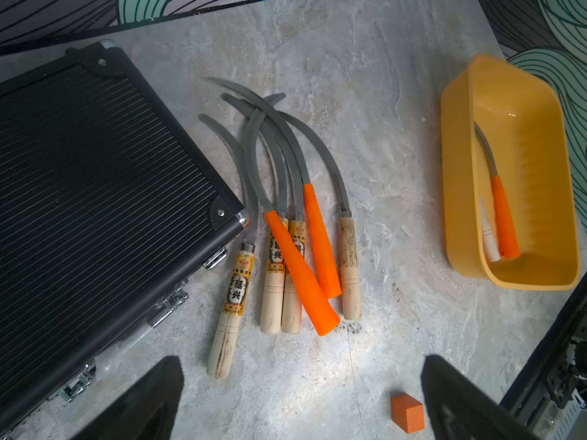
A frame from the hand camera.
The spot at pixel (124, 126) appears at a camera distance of 9.0 in.
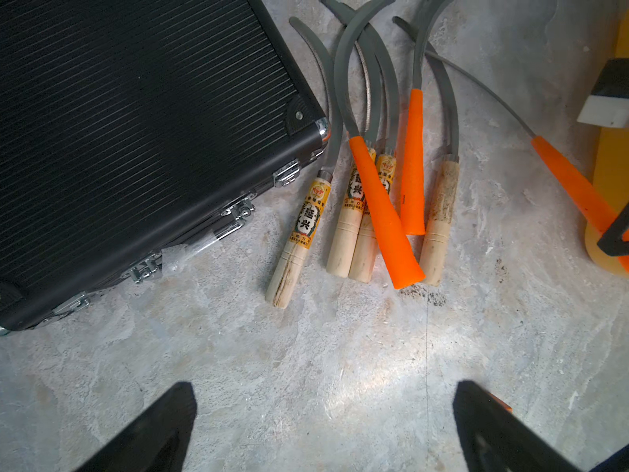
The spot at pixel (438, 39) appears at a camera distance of 12.0 in.
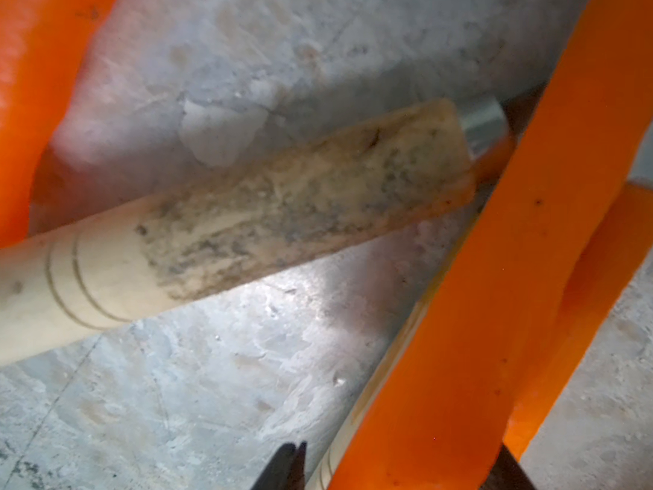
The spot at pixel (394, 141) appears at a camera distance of 2.8 in.
